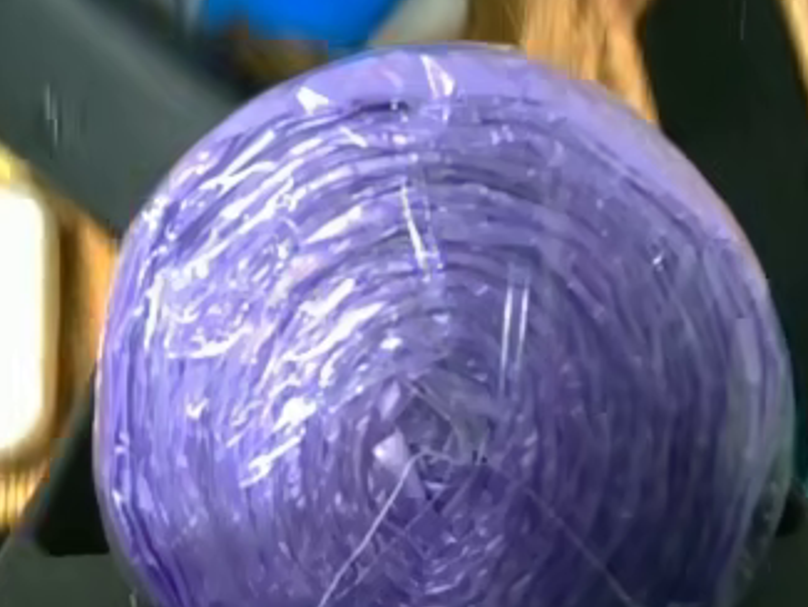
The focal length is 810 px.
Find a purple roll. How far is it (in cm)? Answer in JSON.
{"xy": [446, 386], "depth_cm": 6.6}
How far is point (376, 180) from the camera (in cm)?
7.2
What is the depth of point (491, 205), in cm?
6.9
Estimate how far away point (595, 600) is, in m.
0.068
